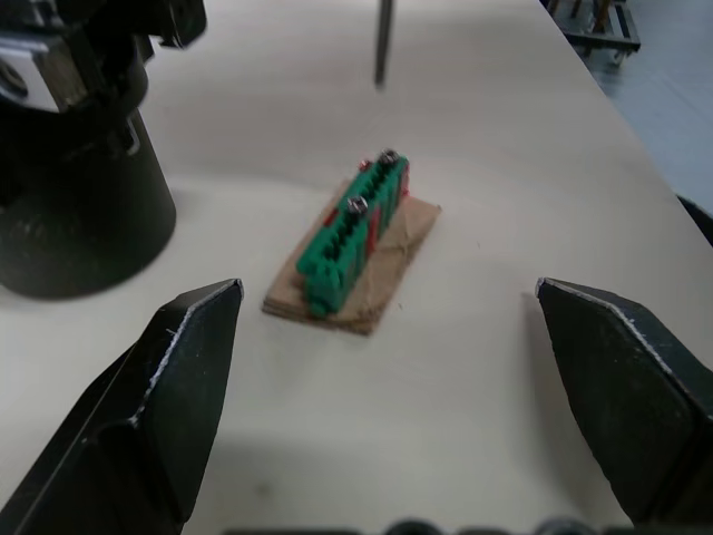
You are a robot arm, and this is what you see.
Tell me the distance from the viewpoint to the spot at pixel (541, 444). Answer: 8.3 centimetres.
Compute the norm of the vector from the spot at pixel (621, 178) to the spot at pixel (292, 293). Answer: 11.0 centimetres.
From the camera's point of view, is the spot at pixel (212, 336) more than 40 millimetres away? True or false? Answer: True.
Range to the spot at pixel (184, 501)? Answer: 6.8 centimetres.
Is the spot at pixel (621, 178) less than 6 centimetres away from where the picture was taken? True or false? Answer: False.
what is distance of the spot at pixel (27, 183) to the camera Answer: 8.2 centimetres.
